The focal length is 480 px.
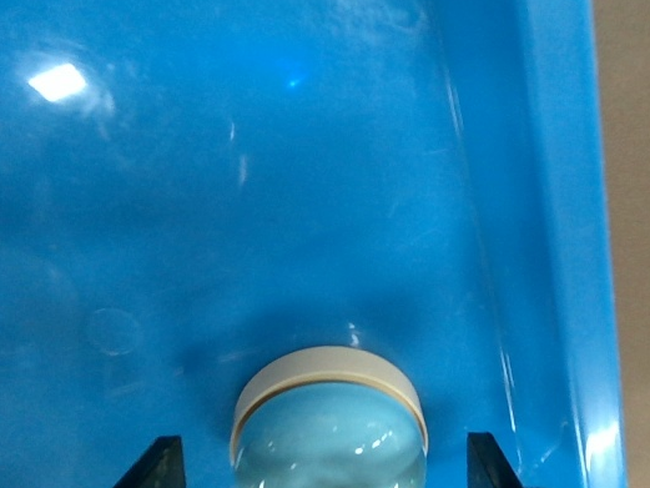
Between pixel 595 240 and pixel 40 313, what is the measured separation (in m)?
0.157

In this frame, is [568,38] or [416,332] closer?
[568,38]

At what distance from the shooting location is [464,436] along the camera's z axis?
167 millimetres

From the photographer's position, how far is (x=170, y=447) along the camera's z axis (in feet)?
0.459

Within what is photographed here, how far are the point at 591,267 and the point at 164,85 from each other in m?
0.116

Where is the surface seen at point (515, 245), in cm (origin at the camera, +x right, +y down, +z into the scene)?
(5.1, 0.0, 12.7)

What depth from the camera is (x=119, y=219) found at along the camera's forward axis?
0.139 meters

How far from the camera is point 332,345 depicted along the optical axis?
15.5 centimetres

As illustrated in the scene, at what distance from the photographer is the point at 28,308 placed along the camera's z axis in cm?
14.9

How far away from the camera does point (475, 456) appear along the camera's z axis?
0.131m

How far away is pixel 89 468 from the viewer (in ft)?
0.561

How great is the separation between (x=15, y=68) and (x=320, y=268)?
0.092m

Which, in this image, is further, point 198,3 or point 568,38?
point 198,3

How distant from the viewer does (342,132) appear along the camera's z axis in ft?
0.429

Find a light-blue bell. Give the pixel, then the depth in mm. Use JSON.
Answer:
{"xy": [329, 459], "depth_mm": 128}

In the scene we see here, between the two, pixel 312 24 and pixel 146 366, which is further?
pixel 146 366

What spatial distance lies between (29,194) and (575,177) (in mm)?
140

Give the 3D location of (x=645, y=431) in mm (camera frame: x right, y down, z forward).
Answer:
(122, 71, 172)

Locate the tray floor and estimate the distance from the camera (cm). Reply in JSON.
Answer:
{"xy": [268, 154], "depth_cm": 13.3}
